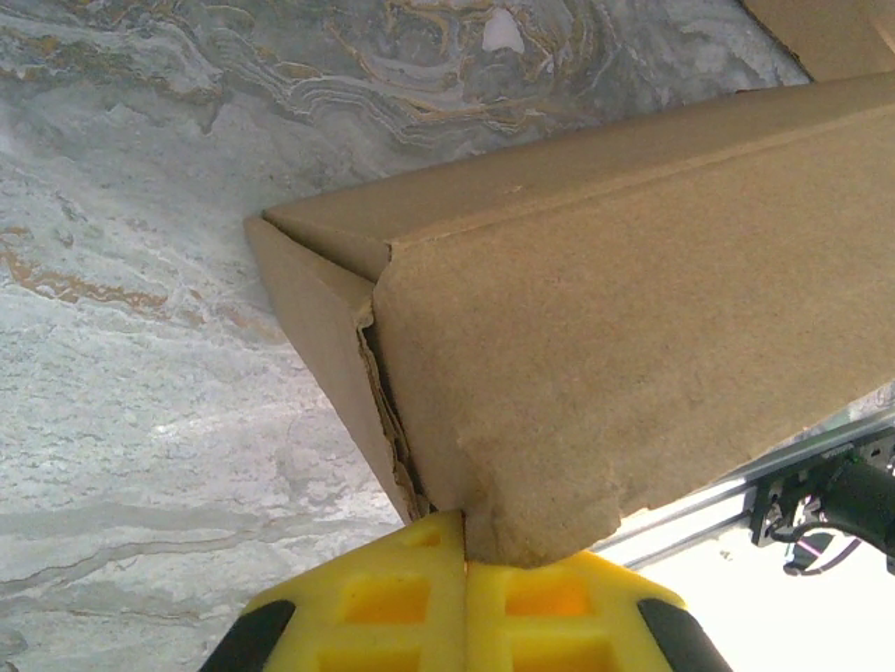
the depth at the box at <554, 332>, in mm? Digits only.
85
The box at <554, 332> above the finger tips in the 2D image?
yes
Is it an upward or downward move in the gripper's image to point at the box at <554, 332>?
up
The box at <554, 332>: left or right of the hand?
right
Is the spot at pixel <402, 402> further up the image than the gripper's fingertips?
yes
